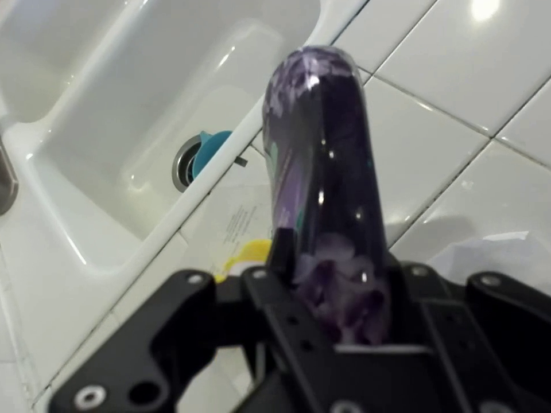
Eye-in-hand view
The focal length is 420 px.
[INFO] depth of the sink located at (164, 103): 0.775 meters.
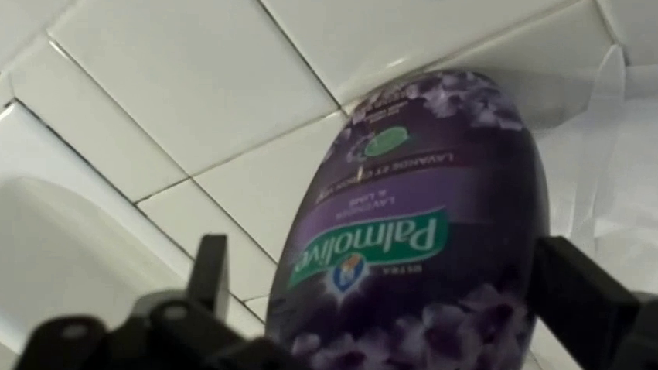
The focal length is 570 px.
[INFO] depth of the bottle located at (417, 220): 0.169 meters.
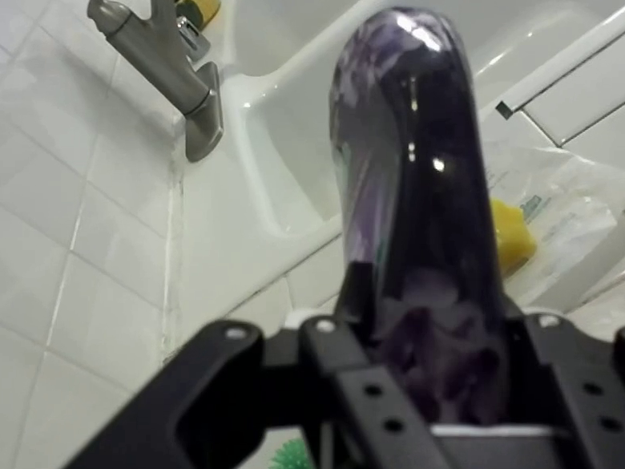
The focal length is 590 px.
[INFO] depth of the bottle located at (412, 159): 0.146 meters.
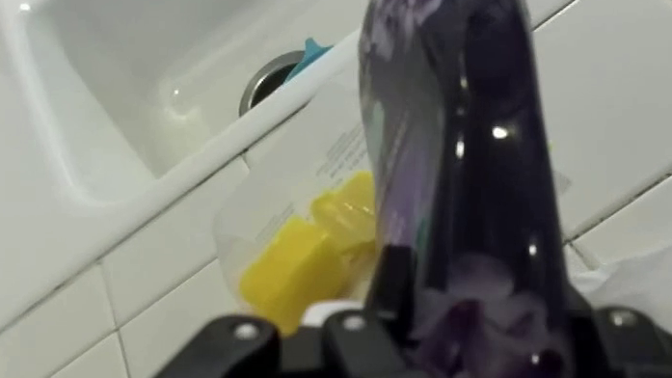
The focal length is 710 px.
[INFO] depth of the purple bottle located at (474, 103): 0.146 meters.
